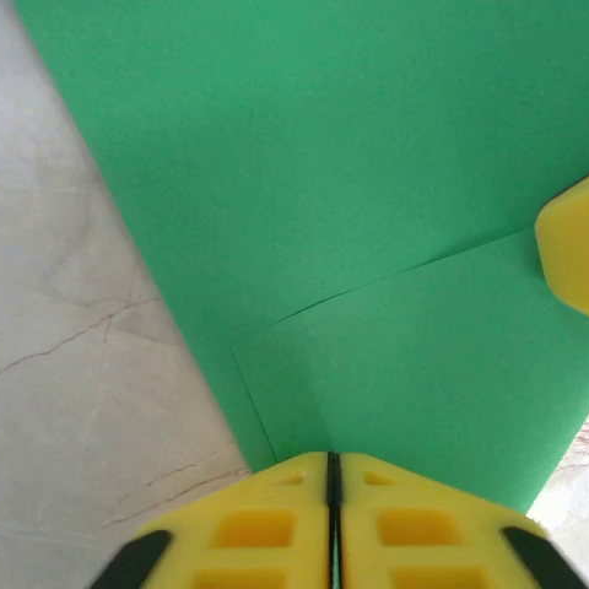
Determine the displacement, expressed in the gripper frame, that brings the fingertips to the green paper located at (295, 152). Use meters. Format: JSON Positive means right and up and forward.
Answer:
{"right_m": -0.007, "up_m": 0.058, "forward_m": 0.017}
